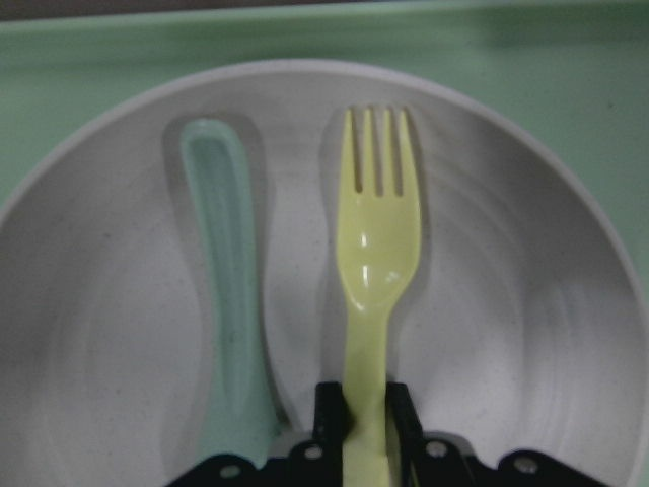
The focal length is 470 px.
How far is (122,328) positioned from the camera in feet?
0.485

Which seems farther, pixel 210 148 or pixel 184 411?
pixel 184 411

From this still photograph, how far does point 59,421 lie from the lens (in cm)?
14.8

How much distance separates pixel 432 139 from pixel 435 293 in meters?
0.049

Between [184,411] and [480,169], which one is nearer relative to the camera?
[480,169]

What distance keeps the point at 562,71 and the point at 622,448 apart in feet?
0.373

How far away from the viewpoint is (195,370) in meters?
0.152

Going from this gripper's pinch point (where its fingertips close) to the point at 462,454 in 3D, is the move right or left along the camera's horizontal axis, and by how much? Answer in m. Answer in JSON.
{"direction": "right", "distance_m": 0.021}

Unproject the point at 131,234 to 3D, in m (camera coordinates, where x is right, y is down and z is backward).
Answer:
(-0.058, -0.003, -0.140)

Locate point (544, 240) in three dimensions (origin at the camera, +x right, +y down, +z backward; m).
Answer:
(0.063, -0.001, -0.136)

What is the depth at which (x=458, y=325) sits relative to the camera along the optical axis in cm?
15.2

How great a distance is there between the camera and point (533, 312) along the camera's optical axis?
0.148 metres

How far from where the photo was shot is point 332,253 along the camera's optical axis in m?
0.146

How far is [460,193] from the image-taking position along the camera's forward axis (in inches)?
5.50

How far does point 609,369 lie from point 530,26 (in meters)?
0.103

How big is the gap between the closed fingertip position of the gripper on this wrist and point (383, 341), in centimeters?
3.1

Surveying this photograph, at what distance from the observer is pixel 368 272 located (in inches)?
5.55

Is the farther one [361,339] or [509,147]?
[361,339]

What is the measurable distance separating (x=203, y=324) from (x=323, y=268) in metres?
0.042

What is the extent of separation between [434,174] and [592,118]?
0.172 ft

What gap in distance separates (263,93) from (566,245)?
9.3 cm

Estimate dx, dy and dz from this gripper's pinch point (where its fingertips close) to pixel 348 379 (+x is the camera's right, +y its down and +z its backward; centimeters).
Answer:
(-0.5, -1.5, 1.2)

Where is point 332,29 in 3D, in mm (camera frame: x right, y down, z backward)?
(2, -61, -134)

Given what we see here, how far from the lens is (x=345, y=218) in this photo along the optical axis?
139mm
